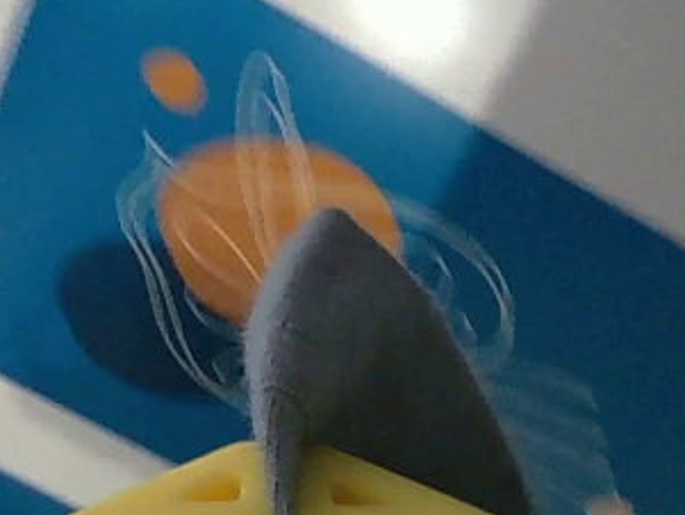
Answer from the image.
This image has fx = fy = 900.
[request] Depth check: is point (217,30) in front of point (515,295) from the camera's point of view?
[reply] Yes.
[request] Which is the more faraway one, point (142,507) or point (83,140)?
[reply] Point (83,140).
[request] Distance of point (526,76) from the lens?
[reply] 46.9 centimeters.
[request] What's the range from the camera to point (656,270)?
[reply] 53.8 centimeters.
[request] i need the depth for point (576,183)
[reply] 50.8 centimeters.
